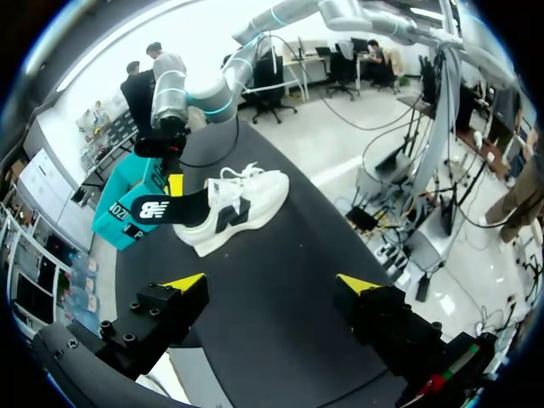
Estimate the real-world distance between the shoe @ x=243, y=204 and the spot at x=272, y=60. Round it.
86 inches

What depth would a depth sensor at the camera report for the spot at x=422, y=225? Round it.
28 inches

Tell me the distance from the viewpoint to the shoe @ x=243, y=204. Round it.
15 inches

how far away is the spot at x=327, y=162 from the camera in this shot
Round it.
64 inches

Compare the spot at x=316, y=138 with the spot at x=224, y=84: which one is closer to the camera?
The spot at x=224, y=84

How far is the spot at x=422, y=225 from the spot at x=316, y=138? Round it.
61 inches

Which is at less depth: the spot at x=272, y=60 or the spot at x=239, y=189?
The spot at x=239, y=189

